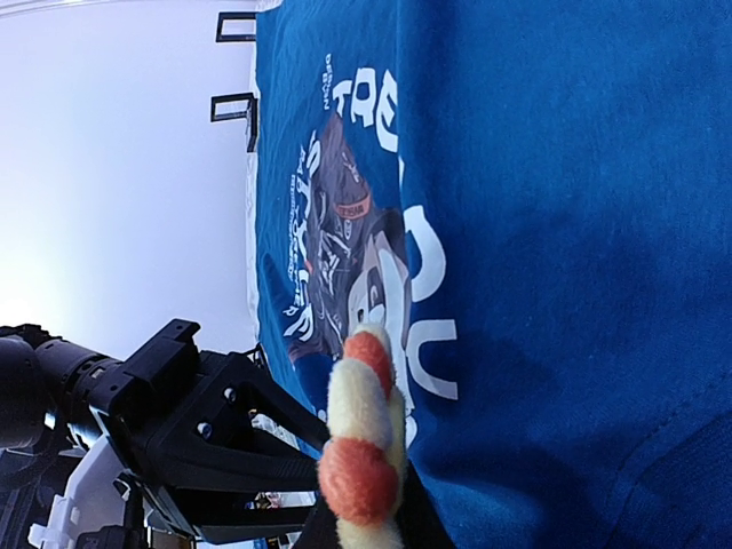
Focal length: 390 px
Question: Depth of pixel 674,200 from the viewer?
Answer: 0.054m

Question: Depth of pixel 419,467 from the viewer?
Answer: 0.131m

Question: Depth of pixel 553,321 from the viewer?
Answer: 0.083m

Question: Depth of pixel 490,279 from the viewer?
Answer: 0.099m

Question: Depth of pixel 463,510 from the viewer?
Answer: 0.110m

